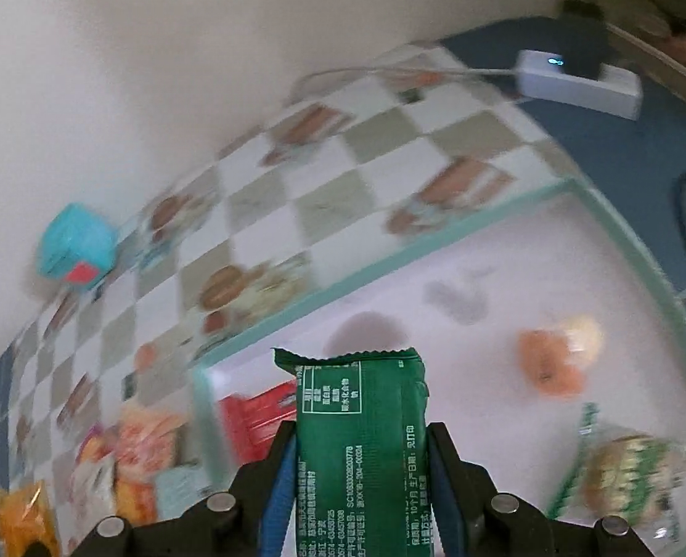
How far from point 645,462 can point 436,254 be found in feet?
0.575

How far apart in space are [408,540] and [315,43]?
0.452m

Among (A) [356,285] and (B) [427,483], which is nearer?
(B) [427,483]

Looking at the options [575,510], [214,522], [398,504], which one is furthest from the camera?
[575,510]

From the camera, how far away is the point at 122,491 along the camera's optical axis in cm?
21.9

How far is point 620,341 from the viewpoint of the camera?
177 millimetres

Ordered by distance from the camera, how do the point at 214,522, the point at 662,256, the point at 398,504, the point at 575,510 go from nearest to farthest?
the point at 214,522 < the point at 398,504 < the point at 575,510 < the point at 662,256

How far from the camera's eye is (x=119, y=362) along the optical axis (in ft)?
1.096

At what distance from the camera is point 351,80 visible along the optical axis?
39.0 centimetres

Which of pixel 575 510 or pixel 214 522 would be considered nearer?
pixel 214 522

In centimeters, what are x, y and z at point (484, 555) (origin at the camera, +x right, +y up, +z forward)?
(2.8, -5.3, 5.5)

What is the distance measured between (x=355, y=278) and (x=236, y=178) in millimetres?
224

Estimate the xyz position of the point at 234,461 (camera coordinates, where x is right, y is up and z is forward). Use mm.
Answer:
(-75, -121, 227)

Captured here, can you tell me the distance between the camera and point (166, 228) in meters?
0.405

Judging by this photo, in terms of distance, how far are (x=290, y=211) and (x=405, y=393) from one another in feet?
0.831

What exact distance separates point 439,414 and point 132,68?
17.21 inches

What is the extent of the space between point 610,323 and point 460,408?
107 mm

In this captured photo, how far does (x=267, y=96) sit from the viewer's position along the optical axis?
0.407m

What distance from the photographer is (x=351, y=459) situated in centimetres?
9.7

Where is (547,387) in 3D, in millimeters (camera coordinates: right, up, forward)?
(108, -55, 173)

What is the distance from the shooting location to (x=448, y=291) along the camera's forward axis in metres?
0.236

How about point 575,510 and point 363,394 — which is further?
point 575,510

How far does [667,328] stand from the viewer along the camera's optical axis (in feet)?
0.526
